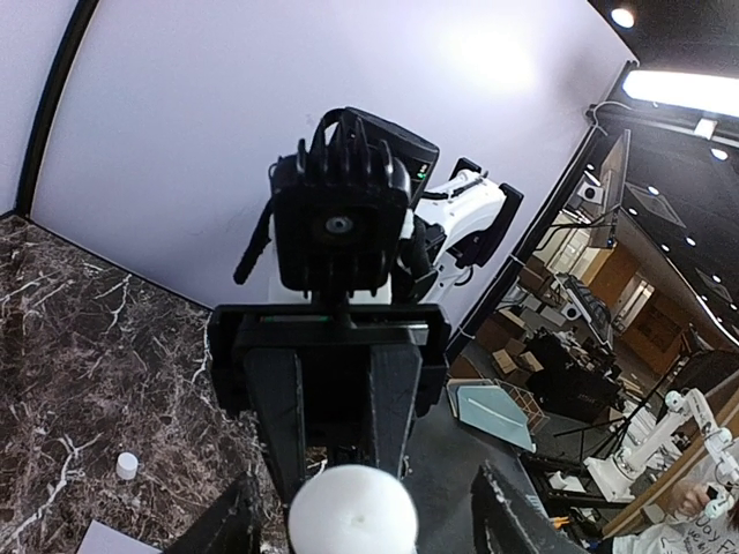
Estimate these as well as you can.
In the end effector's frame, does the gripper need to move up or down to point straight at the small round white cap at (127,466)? down
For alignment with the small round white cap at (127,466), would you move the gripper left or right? left
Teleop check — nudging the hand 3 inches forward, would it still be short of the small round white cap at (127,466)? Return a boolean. true
